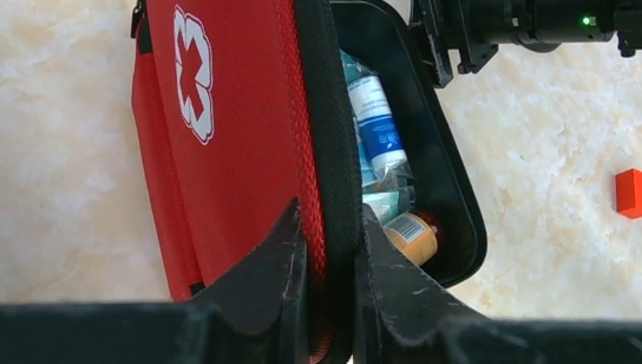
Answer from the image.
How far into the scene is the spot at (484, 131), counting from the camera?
Roughly 21.6in.
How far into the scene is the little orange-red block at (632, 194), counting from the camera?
Roughly 22.6in.
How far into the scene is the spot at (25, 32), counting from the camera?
Roughly 15.8in.
